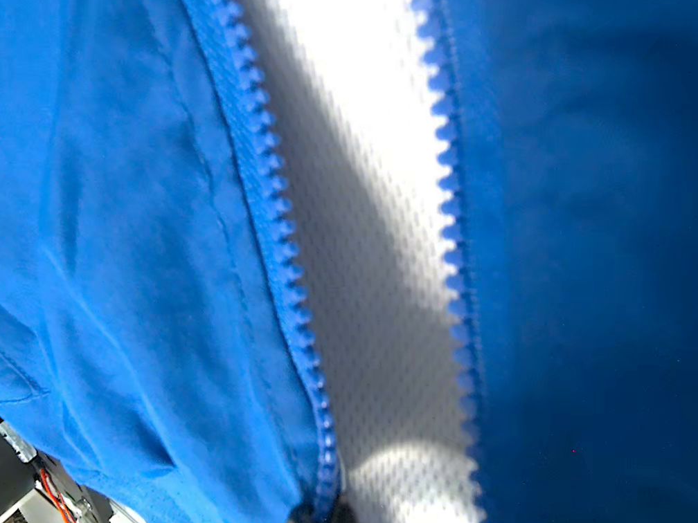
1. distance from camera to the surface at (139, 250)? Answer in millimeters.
86 millimeters
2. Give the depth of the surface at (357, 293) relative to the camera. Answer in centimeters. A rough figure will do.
8 centimeters
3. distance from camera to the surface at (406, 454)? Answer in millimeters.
90 millimeters
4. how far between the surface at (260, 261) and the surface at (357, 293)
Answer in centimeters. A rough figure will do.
2 centimeters
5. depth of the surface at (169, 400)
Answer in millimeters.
99 millimeters
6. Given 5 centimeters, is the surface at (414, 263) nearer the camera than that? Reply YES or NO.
NO
